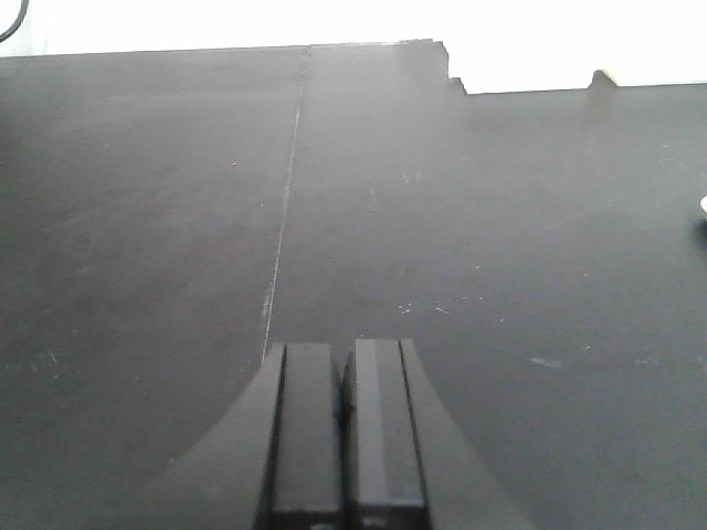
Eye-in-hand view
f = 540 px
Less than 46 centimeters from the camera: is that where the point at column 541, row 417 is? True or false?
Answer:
true
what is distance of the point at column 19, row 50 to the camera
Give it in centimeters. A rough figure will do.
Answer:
75
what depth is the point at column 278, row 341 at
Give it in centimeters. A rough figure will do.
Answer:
31
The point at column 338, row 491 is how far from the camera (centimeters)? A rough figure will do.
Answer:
8
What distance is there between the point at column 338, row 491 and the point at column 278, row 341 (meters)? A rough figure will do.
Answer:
0.24
